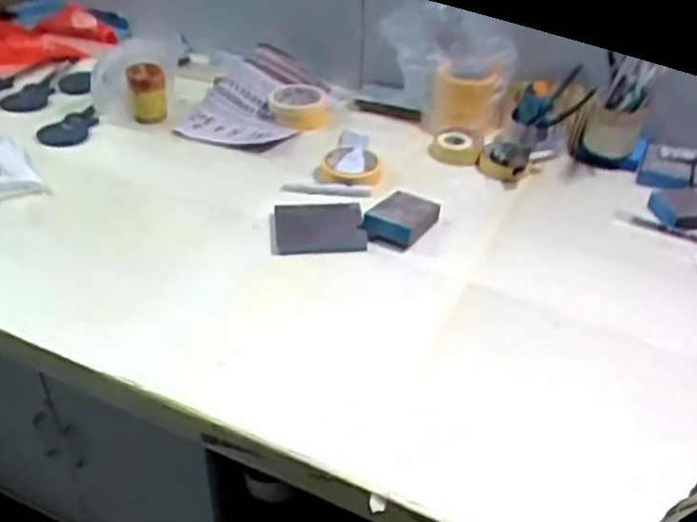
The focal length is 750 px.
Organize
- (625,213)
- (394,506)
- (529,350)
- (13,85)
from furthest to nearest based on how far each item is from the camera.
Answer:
1. (13,85)
2. (625,213)
3. (529,350)
4. (394,506)

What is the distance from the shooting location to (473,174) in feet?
3.46

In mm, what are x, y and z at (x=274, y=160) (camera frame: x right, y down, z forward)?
(-104, -141, 1051)

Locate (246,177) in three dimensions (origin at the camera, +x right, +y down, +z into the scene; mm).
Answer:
(-137, -113, 1016)

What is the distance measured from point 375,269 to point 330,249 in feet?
0.21

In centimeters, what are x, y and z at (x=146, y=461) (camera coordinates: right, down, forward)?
(-33.6, 33.4, 124.9)

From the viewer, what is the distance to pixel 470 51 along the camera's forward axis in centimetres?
112.8

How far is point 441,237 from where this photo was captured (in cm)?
96.0

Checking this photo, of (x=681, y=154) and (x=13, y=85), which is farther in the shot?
(x=13, y=85)

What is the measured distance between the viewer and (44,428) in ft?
4.04

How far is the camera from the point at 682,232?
1.00 m

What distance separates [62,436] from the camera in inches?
48.66

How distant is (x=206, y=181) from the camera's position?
101.2cm

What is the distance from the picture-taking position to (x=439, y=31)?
106.7 centimetres

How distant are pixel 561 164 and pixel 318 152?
1.146 ft

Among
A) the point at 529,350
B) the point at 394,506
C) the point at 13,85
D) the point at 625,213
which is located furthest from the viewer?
the point at 13,85

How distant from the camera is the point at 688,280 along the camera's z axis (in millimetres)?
931

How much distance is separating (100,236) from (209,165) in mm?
177

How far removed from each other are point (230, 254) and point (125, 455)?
1.453 feet

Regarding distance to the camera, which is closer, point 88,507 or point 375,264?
point 375,264

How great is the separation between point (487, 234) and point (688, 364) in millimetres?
285

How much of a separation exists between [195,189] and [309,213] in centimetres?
16.4

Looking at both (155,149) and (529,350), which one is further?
(155,149)
